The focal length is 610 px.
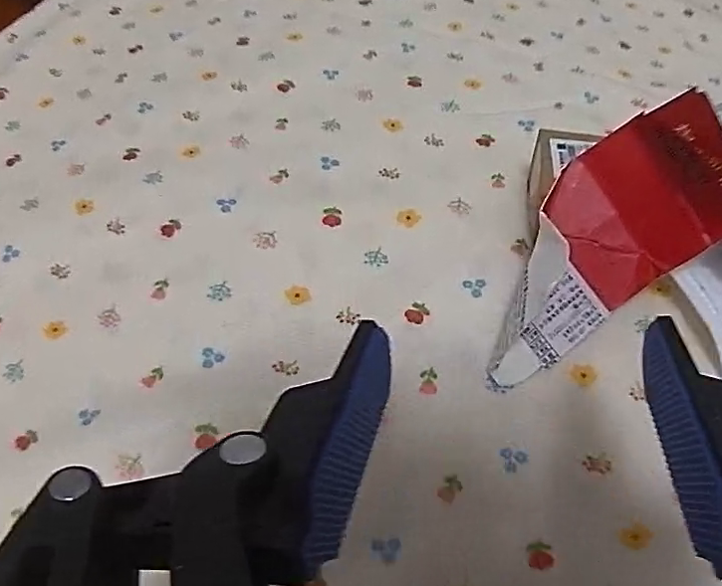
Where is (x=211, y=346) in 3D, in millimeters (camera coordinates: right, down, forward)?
(-45, 17, 179)

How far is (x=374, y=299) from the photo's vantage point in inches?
7.43

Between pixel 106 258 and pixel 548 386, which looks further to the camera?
pixel 106 258

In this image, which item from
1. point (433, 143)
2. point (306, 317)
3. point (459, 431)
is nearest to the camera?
point (459, 431)

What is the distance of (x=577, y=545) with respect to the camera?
0.142 metres

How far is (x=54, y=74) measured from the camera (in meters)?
0.259

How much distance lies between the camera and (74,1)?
0.299 meters

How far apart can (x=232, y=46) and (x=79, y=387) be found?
179 mm

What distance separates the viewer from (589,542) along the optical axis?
0.466ft

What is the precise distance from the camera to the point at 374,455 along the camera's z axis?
16.0cm

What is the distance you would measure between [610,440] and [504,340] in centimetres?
4.4

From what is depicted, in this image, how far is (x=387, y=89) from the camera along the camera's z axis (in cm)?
25.3

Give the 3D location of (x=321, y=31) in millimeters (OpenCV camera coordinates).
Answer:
(-23, -125, 280)

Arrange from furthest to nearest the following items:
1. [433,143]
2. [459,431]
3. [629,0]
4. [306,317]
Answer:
1. [629,0]
2. [433,143]
3. [306,317]
4. [459,431]

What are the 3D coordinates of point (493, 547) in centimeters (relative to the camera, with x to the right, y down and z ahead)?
(2.9, 6.5, 14.3)

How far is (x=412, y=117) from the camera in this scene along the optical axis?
24.2cm

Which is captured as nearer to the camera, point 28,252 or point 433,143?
point 28,252

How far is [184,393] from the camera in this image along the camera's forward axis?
0.556ft

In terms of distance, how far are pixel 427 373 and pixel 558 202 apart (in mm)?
65

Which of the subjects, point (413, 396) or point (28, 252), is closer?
point (413, 396)

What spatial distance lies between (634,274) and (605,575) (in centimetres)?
9.4

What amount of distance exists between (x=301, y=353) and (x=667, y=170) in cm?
12.2

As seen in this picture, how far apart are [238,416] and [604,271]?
0.384ft
